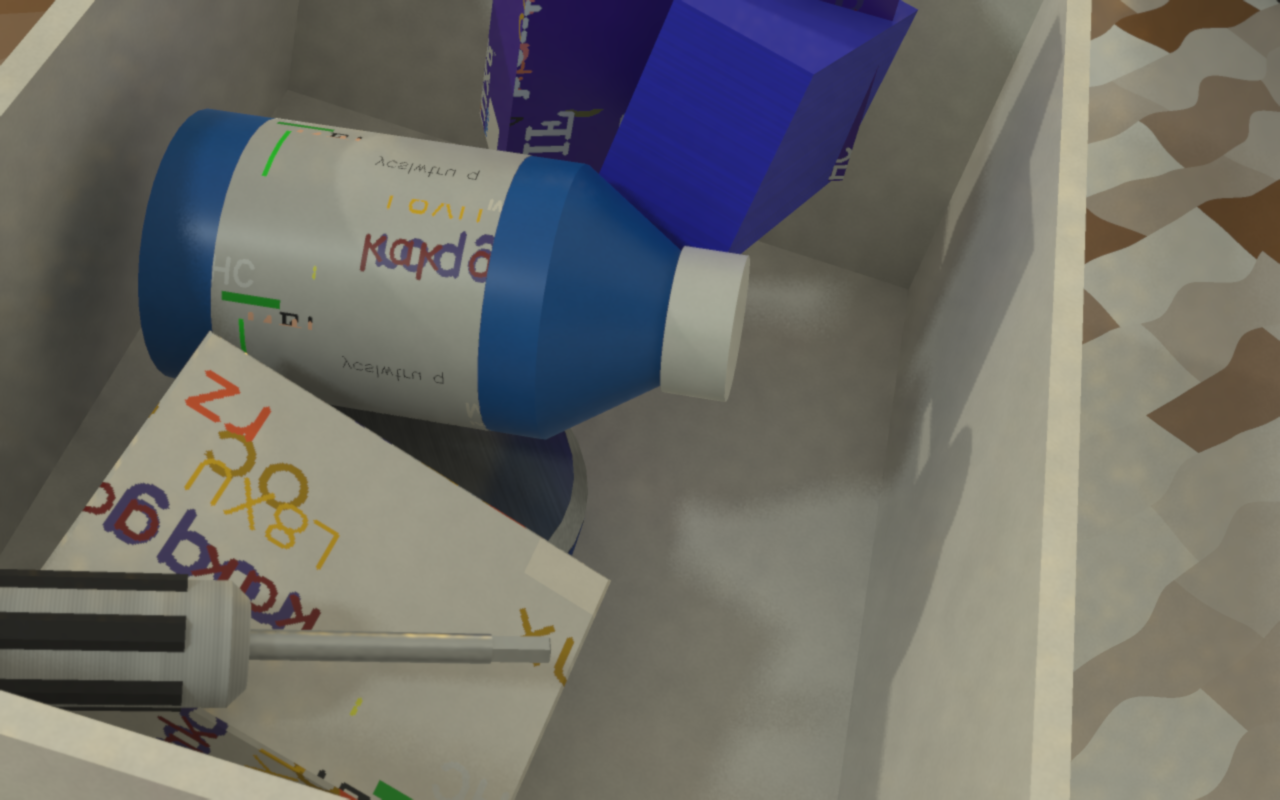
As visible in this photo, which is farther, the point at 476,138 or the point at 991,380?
the point at 476,138

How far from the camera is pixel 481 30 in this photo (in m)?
0.495

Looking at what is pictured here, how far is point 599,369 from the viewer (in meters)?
0.353

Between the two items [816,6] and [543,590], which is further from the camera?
[816,6]

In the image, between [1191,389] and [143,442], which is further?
[1191,389]

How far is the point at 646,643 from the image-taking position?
0.413 meters

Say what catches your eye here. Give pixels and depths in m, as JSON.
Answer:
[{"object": "bottle", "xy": [427, 276], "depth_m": 0.345}]

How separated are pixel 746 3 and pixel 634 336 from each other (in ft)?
0.258

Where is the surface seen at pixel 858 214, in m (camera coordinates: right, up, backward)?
(0.062, 0.052, -0.511)

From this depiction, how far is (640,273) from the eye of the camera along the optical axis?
35.3cm

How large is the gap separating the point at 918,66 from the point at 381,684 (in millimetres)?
241

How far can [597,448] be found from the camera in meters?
0.452

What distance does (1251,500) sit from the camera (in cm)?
50.2

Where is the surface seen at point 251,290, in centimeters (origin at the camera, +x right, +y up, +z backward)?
(-7.5, 2.1, -35.1)

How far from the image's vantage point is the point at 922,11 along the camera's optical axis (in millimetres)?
465

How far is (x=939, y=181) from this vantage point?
0.498m

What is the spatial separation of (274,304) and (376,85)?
0.583 ft

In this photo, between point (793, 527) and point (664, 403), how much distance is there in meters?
0.048
